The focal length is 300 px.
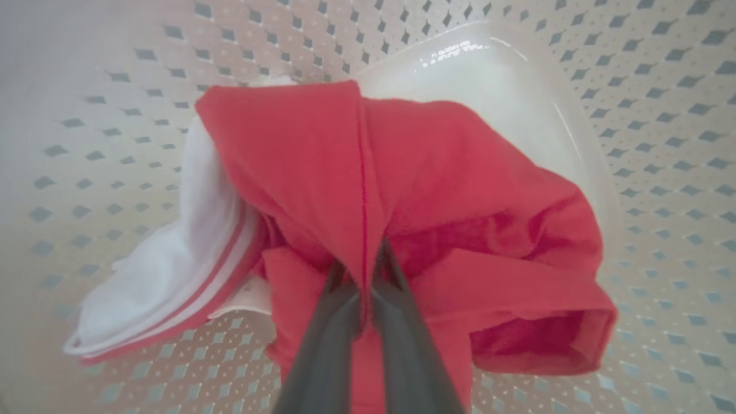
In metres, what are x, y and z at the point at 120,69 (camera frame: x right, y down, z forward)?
(-0.108, -0.060, 0.132)

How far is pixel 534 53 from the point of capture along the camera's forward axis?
0.167 metres

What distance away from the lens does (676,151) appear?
0.118 metres

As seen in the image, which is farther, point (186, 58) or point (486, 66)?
point (486, 66)

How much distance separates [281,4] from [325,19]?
0.110 ft

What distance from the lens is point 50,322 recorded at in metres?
0.128

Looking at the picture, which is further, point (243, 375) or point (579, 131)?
point (243, 375)

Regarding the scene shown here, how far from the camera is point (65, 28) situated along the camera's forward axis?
104 millimetres

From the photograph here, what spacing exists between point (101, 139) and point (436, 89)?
0.201 m

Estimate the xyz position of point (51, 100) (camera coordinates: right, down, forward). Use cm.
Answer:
(-13.0, -4.4, 12.1)

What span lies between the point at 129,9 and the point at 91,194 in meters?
0.102

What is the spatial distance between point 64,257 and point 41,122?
6.5 cm

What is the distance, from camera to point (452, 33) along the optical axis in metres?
0.203

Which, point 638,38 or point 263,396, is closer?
point 638,38

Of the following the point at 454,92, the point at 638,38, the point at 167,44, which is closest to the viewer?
the point at 638,38

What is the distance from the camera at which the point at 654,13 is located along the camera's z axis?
104 millimetres

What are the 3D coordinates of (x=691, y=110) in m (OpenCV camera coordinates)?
(0.122, -0.037, 0.108)

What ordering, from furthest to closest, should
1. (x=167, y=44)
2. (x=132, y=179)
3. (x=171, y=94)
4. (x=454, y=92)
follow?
(x=454, y=92)
(x=132, y=179)
(x=171, y=94)
(x=167, y=44)

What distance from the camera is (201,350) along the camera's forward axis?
0.186 meters

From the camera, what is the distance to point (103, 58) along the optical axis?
12.3cm

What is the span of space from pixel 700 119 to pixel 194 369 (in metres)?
0.271

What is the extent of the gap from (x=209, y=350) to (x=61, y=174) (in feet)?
0.418

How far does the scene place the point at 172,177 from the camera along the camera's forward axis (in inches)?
8.17
